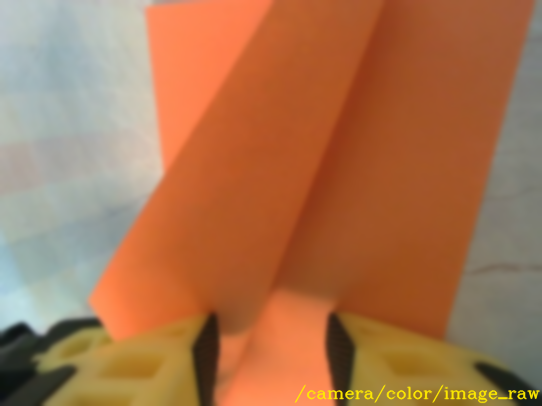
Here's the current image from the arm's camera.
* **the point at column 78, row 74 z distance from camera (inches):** 5.4
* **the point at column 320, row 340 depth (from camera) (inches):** 3.7
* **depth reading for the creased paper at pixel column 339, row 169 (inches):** 2.9
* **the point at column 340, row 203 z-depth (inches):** 3.0
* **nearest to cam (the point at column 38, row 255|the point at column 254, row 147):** point at column 254, row 147
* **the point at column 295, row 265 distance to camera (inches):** 3.5
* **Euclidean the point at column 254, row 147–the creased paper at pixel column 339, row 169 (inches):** 0.8
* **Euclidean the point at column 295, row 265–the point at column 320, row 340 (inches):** 1.0
